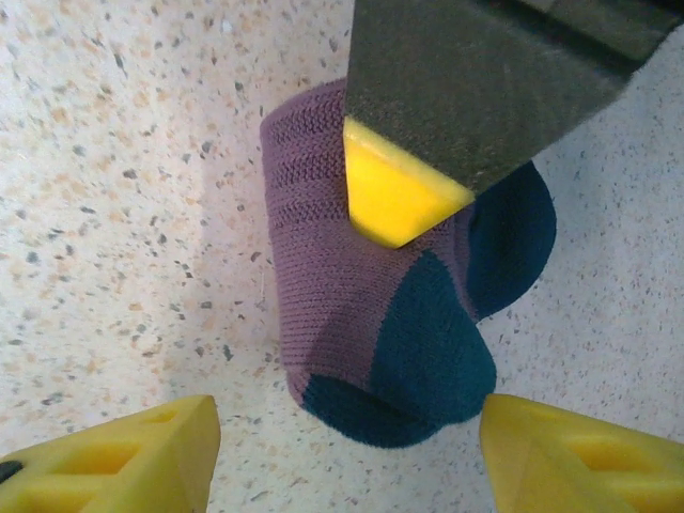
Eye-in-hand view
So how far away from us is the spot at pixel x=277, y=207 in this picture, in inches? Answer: Somewhere near 4.8 in.
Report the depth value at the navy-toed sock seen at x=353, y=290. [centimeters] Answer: Around 11.2 cm.
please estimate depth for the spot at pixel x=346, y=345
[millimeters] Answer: It's about 108 mm away.
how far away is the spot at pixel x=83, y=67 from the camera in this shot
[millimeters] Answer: 119 mm from the camera.
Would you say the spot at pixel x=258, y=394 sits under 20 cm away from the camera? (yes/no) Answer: Yes
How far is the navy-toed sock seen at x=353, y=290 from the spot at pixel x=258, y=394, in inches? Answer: Around 2.5 in, point to point.
